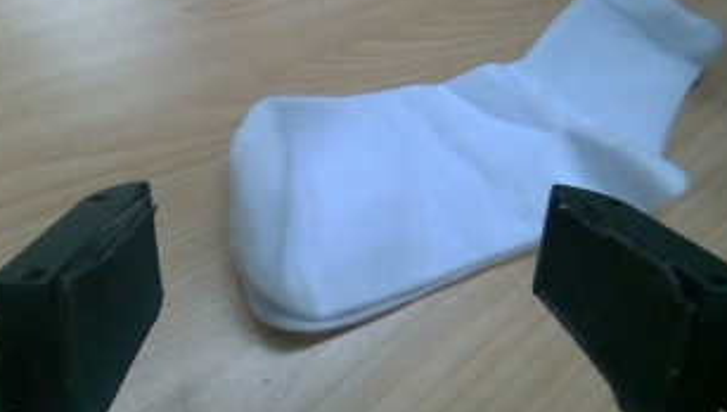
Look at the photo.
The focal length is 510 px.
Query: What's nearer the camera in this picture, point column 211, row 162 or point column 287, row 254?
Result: point column 287, row 254
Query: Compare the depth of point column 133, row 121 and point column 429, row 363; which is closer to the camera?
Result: point column 429, row 363
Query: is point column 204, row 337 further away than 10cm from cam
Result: Yes
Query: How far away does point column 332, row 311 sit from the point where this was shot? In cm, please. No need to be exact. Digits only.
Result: 15
